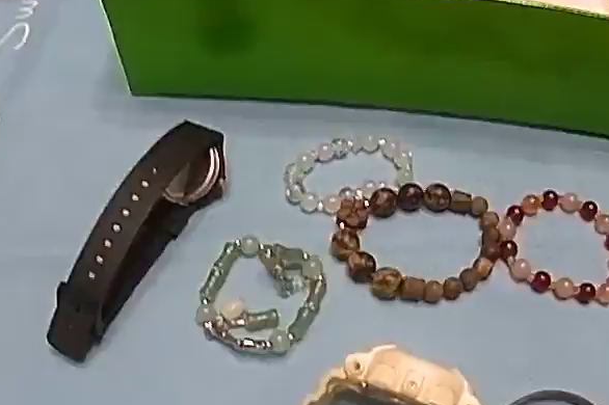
1. Would the black watch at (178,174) have to move rightward in the picture to reach its centre? Return JSON.
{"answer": "yes"}
2. Laying a cloth over one half of the frame, left or right, which half leaves the part of the green box at (519,20) uncovered? Return JSON.
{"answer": "left"}
3. To tow the black watch toward the nearer side edge of the picture, do you pull it right? Return JSON.
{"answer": "no"}
4. Suppose you stand behind the camera facing the same way. Which shoulder, left or right, is the green box at (519,20) closer to? Return JSON.
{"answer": "right"}
